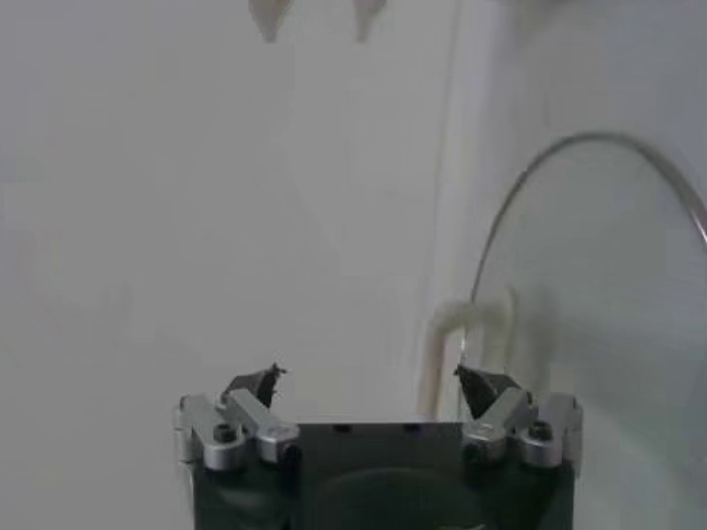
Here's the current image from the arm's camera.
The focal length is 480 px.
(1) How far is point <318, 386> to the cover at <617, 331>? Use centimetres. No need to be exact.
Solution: 43 cm.
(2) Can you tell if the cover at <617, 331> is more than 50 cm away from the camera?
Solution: Nope.
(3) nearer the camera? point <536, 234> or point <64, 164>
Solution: Point <536, 234>.
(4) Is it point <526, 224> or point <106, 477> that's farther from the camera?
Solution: Point <106, 477>.
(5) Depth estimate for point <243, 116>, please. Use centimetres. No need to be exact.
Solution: 59 cm.
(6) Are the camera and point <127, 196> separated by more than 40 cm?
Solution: Yep.
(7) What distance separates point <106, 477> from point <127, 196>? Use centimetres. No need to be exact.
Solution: 34 cm.
